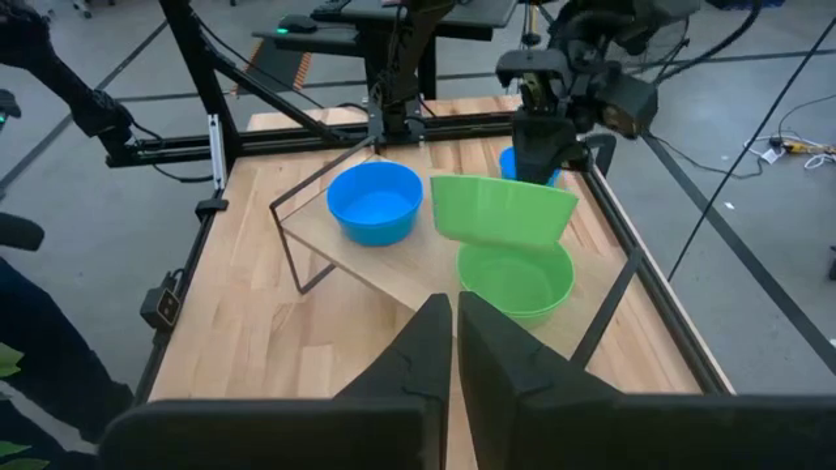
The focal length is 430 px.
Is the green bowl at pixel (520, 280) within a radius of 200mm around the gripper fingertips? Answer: no
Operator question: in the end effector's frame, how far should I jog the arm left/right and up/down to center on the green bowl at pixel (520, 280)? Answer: 104mm right / 151mm down
